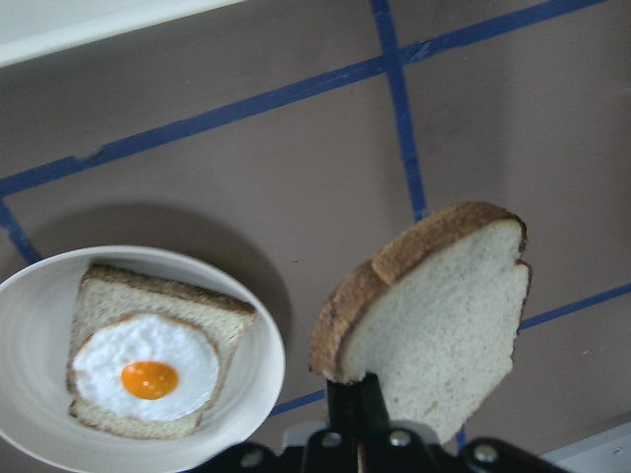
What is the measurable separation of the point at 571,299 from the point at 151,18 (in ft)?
1.20

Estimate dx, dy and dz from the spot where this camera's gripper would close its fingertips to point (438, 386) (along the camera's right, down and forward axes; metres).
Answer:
(0.036, 0.002, 0.021)

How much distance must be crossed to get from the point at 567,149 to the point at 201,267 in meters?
0.26

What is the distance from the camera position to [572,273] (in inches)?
14.36

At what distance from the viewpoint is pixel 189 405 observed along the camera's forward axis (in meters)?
0.33

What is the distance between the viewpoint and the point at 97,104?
248 mm

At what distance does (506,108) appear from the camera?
29.1cm

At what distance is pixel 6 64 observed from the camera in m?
0.23

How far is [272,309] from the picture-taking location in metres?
0.33

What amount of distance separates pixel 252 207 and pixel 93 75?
11.3 centimetres

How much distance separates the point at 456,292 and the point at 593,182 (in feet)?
0.75

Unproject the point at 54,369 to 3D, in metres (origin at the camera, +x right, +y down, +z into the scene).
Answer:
(-0.182, 0.092, 0.317)

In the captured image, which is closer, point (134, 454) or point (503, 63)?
point (503, 63)

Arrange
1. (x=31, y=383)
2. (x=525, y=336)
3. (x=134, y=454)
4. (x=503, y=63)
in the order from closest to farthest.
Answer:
(x=503, y=63) → (x=31, y=383) → (x=134, y=454) → (x=525, y=336)

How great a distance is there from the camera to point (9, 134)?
246mm

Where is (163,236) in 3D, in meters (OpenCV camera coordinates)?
(-0.098, 0.000, 0.290)

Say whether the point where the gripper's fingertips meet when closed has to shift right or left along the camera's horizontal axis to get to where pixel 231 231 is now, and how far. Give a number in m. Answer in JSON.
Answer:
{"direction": "left", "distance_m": 0.068}

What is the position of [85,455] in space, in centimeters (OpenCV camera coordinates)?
(-17.1, 16.2, 33.6)

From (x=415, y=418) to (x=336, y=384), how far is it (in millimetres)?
54

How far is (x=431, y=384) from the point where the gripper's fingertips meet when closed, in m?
0.04

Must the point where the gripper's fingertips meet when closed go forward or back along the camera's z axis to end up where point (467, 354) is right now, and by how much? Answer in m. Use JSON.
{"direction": "forward", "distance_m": 0.023}

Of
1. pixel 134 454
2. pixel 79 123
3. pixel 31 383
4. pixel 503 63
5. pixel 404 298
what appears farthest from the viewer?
pixel 134 454

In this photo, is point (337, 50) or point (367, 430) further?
point (337, 50)

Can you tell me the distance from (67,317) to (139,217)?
0.288ft

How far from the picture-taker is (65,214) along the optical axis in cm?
27.2

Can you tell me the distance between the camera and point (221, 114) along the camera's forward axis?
261 mm

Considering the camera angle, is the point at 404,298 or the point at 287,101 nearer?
the point at 404,298
